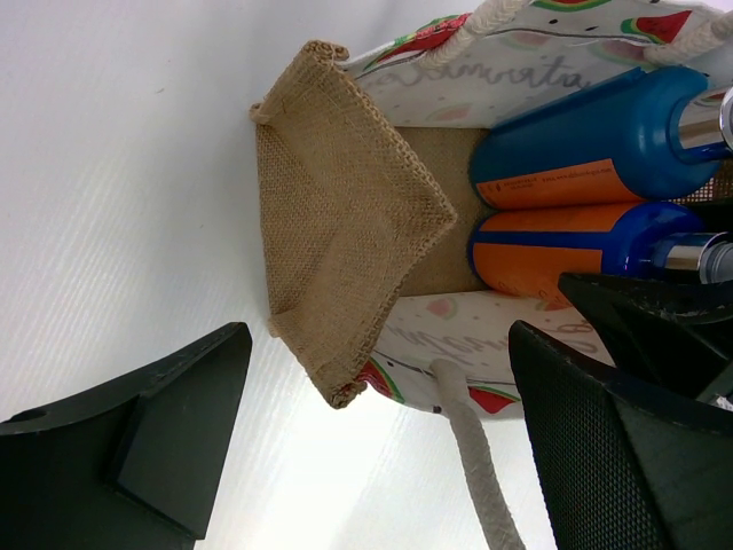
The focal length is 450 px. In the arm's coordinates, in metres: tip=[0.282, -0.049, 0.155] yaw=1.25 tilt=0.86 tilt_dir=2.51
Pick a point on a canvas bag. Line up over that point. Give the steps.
Canvas bag: at (372, 209)
Where the gripper would land: (375, 333)
Gap right in the image ≈ 0.013 m
Gap up in the image ≈ 0.046 m
Image right, in the arm's axes = (cos(yaw), sin(yaw)) = (cos(1.25), sin(1.25)) = (0.315, 0.949)
Image up, in the arm's axes = (-sin(yaw), cos(yaw)) = (-0.949, 0.315)
Move = gap right × image right + gap up × image up = 0.013 × (0.315, 0.949) + 0.046 × (-0.949, 0.315) = (-0.040, 0.027) m
New position = tip + move = (0.282, -0.049) + (-0.040, 0.027) = (0.242, -0.022) m
Distance to move = √((-0.040)² + 0.027²) = 0.048 m
Lined up already (within 0.02 m)? 0.048 ≥ 0.02, so no
